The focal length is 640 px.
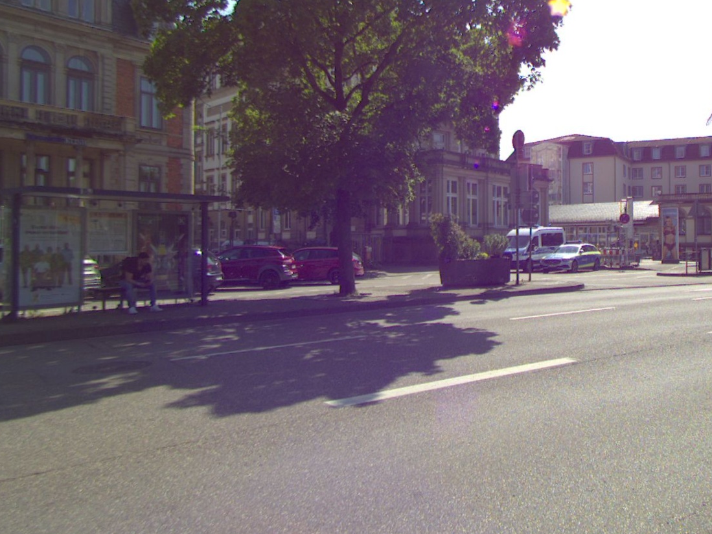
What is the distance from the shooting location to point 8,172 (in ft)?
94.3

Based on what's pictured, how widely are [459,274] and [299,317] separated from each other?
20.3 feet

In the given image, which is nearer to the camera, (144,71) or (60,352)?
(60,352)

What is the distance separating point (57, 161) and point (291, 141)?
16.7 meters

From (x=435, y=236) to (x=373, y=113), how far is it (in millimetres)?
4111

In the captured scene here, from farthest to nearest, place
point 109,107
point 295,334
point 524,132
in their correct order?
point 109,107, point 524,132, point 295,334

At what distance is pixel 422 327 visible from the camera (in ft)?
35.1

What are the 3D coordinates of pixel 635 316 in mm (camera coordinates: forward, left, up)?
(11114, -5057, -881)

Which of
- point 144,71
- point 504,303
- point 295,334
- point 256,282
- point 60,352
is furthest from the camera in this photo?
point 256,282

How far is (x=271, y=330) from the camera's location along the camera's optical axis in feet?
36.4

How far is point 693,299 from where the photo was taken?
45.8ft

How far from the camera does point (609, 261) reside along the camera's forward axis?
3513 centimetres

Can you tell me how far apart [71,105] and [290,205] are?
22311 mm

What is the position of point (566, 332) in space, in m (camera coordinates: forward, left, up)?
(9.39, -3.17, -0.96)

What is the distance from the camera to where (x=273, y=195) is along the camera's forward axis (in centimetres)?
1508

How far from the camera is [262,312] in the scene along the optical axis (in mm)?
12963

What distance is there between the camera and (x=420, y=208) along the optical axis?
48593mm

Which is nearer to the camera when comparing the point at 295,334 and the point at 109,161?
the point at 295,334

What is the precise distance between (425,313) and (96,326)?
5764 millimetres

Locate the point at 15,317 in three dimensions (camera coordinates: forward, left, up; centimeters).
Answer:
(1278, 607, -85)

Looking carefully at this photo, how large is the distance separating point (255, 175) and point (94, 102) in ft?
59.0

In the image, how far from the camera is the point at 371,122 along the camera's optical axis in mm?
17743

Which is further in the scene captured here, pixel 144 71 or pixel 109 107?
pixel 109 107
